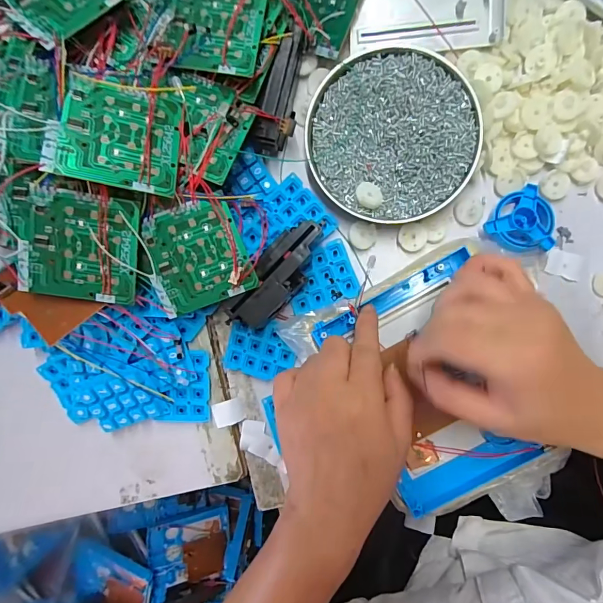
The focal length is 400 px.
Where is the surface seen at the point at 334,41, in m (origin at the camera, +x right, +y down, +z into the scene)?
(0.028, -0.207, 0.334)

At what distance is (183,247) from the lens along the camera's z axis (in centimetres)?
30.2

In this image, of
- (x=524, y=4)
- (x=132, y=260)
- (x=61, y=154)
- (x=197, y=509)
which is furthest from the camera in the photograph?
(x=197, y=509)

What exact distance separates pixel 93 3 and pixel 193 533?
2.360 ft

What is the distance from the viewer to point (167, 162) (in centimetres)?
28.3

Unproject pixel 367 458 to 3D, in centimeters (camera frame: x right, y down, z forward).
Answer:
(4.1, 9.7, 23.3)

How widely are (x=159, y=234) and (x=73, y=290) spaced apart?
0.072 metres

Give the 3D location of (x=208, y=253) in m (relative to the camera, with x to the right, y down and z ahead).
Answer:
(-0.067, -0.033, 0.302)

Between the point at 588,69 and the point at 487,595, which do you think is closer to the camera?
the point at 487,595

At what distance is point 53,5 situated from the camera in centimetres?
28.3

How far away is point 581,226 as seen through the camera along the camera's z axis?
31.7 centimetres

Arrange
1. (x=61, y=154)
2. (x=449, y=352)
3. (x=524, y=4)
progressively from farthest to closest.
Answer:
1. (x=524, y=4)
2. (x=61, y=154)
3. (x=449, y=352)

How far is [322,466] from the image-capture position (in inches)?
9.45

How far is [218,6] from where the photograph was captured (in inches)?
12.32

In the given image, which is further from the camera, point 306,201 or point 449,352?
point 306,201

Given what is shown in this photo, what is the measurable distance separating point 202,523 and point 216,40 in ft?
2.308

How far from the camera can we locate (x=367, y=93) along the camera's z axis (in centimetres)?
33.1

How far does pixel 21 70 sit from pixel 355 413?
31.3cm

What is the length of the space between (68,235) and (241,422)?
0.633ft

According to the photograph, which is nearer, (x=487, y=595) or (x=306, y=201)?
(x=487, y=595)

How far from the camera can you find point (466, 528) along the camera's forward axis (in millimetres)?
342

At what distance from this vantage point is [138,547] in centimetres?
69.3

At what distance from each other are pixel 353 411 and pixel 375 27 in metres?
0.307
